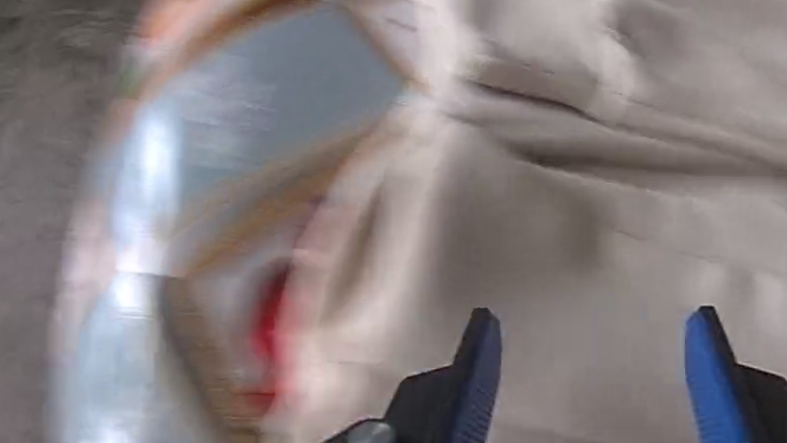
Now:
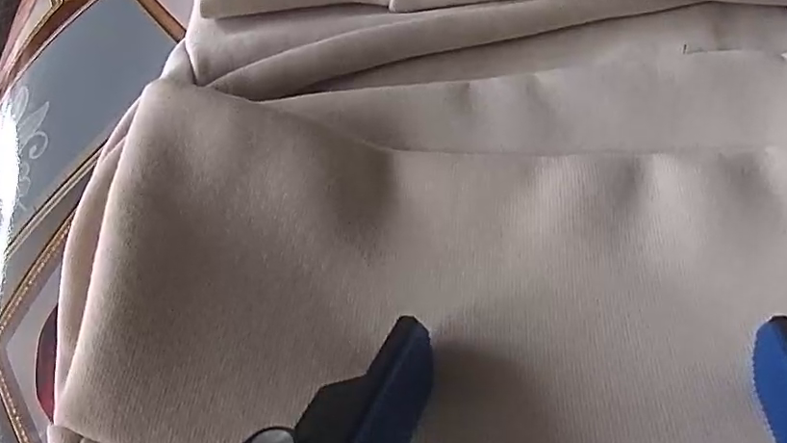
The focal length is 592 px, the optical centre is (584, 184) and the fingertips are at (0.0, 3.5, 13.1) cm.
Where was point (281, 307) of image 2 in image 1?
[530, 310]
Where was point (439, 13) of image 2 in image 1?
[633, 136]
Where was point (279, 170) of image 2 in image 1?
[540, 218]
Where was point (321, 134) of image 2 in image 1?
[569, 202]
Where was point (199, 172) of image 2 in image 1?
[490, 202]
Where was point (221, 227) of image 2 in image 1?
[499, 245]
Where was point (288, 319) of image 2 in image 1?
[533, 319]
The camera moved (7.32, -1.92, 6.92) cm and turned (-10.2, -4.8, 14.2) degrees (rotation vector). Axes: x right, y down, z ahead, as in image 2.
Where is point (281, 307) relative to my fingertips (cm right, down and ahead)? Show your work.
Same point in image 1: (530, 310)
Lens distortion: too large to triangulate
Depth ≈ 11.4 cm
Right of the camera ≈ -6.6 cm
Down from the camera ≈ 2.7 cm
Offset = (right, down, depth) − fingertips = (-6.6, 2.7, 11.4) − (0.0, 3.5, 13.1) = (-6.6, -0.8, -1.7) cm
Between the fingers? no
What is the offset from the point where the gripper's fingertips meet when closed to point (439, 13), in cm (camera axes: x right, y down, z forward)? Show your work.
Same point in image 1: (633, 136)
Lens distortion: small
With the camera's turn undone = (633, 136) rotated by (10.2, 4.8, -14.2) degrees = (658, 10)
Shift in x = 658 − 439 = 219 px
Pixels from centre = 658 − 584 = 74 px
Depth = (focal length × move right − pixels from centre × move ahead) / shift = (592 × 7.32 − 74 × 6.92) / 219 = (4333.44 − 512.08) / 219 = 3821.36 / 219 = 17.4 cm
Right of the camera ≈ -4.5 cm
Down from the camera ≈ -5.3 cm
Offset = (right, down, depth) − fingertips = (-4.5, -5.3, 17.4) − (0.0, 3.5, 13.1) = (-4.5, -8.8, 4.3) cm
Between the fingers? no
